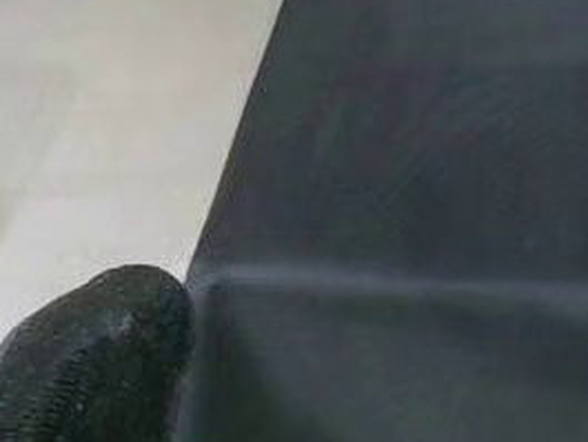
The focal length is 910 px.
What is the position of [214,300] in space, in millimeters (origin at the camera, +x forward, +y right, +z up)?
(263, -23, -23)

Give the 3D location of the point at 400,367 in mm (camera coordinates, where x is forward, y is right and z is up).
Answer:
(257, 31, -42)

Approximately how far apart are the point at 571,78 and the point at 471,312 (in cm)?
9.5

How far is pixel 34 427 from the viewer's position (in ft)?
0.230

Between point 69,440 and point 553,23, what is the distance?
27.4 centimetres

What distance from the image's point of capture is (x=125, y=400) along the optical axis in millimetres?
82

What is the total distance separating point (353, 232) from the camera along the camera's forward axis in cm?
26.3

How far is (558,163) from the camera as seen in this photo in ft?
0.872

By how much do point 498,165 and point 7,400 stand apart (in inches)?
8.54

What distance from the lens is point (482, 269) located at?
247 millimetres

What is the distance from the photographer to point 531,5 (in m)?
0.316

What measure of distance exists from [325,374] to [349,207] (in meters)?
0.050

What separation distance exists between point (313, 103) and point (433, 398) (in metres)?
0.107

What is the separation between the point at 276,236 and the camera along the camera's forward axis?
0.876 feet

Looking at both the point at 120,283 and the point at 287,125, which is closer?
the point at 120,283

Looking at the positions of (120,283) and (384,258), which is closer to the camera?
(120,283)

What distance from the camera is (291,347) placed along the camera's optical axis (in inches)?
10.32

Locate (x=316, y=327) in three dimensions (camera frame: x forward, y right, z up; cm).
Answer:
(25.8, 0.7, -3.0)

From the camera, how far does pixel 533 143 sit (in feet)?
0.896

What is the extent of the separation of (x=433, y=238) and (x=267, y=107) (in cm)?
8.2
